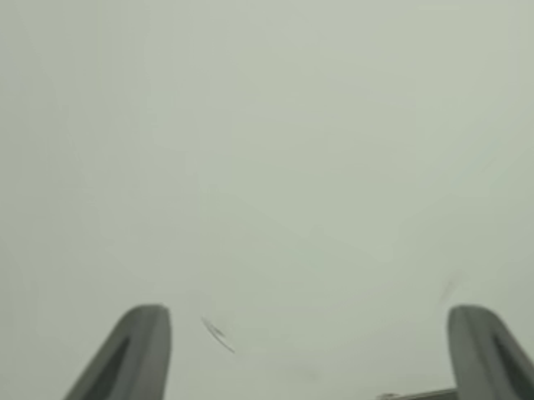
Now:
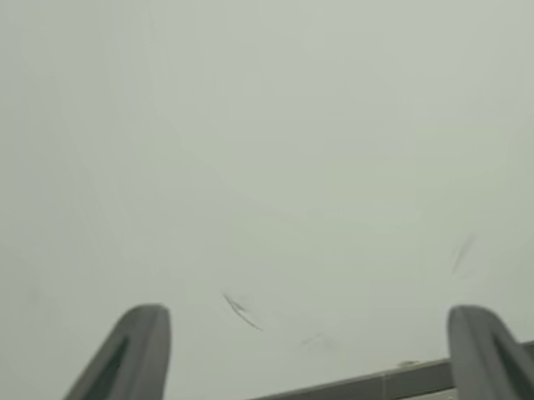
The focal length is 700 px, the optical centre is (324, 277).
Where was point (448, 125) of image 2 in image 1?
[441, 159]
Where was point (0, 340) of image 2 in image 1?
out of view
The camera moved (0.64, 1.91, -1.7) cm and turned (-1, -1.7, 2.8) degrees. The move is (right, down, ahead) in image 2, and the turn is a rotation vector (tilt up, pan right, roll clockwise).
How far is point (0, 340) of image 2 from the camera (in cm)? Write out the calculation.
Same point in image 1: out of view, so can't triangulate
Estimated depth ≈ 78.6 cm
